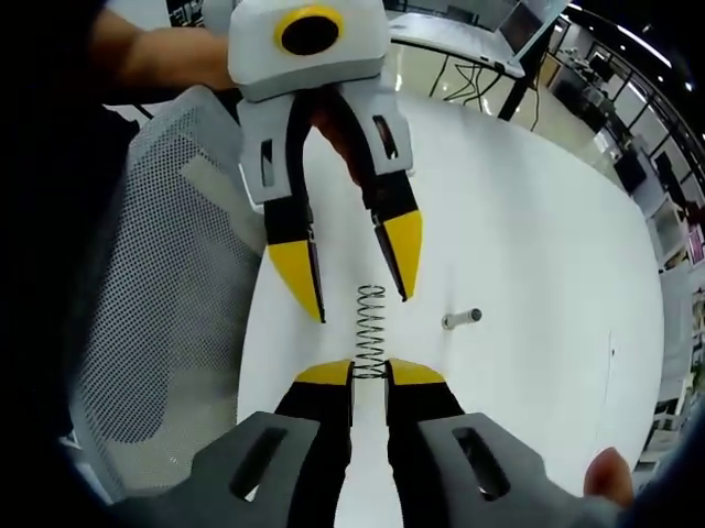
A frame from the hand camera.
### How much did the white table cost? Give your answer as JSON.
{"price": null, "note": "can't tell from the photo"}

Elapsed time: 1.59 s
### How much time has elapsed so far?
1.59 s

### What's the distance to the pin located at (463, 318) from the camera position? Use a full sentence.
In this image, the depth of the pin located at (463, 318) is roughly 18.1 centimeters.

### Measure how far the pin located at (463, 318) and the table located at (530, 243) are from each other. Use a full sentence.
The 3D distance between the pin located at (463, 318) and the table located at (530, 243) comes to 18.8 centimeters.

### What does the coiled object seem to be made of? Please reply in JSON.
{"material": "metal wire"}

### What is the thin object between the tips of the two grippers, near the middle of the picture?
It is a coiled spring.

